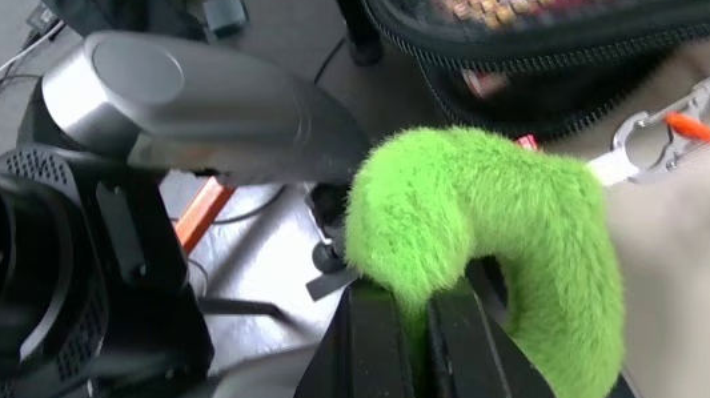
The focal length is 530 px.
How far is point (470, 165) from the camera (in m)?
0.094
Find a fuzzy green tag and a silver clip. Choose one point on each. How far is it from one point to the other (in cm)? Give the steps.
Fuzzy green tag: at (516, 222), depth: about 9.8 cm
Silver clip: at (690, 117), depth: about 15.7 cm
Offset across the image: about 7.9 cm
Depth offset = 15.7 - 9.8 = 5.9 cm
Total distance = sqrt(offset across the image^2 + depth offset^2) = sqrt(7.9^2 + 5.9^2) = 9.9 cm
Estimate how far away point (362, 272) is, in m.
0.087
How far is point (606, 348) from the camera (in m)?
0.102
